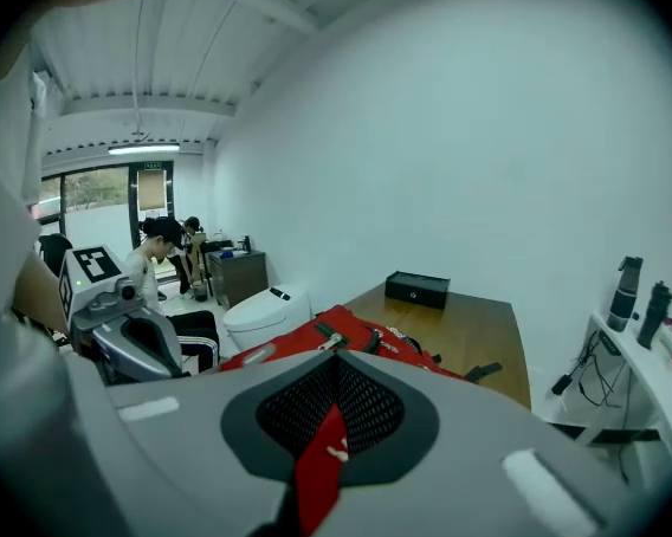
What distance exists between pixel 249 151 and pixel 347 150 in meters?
1.53

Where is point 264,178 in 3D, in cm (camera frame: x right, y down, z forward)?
(-71.2, -89.5, 159.8)

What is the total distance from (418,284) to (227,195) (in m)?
2.96

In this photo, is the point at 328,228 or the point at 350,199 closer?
the point at 350,199

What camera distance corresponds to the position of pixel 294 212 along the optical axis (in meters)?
1.37

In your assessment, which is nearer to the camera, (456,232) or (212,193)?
(456,232)

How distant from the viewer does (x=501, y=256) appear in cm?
54.5

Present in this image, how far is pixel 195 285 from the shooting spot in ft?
8.16

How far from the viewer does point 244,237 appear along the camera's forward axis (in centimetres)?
213.5

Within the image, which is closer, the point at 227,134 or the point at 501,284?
the point at 501,284

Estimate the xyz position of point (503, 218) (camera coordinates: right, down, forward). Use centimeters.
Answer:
(63.1, -18.8, 51.3)

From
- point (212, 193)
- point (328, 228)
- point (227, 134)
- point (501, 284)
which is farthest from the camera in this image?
point (212, 193)

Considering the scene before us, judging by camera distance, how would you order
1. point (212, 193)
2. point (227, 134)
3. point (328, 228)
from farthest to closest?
1. point (212, 193)
2. point (227, 134)
3. point (328, 228)

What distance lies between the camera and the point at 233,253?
6.098ft

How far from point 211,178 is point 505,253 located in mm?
4531

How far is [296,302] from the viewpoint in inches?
50.48

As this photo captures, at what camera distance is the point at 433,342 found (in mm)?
422

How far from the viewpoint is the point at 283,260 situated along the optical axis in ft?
5.32

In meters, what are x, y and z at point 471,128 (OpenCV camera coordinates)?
(0.540, -0.561, 0.497)

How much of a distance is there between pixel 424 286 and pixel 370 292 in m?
0.23

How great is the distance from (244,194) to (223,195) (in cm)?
106.7

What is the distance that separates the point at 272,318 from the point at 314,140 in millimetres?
1242

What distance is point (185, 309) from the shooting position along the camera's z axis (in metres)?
2.08
